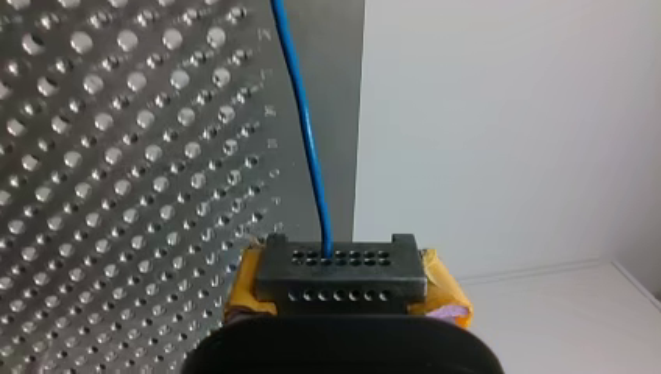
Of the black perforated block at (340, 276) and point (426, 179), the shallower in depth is the black perforated block at (340, 276).
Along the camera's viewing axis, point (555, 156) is 1.167 m out.
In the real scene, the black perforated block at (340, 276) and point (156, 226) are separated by 0.197 m, point to point.
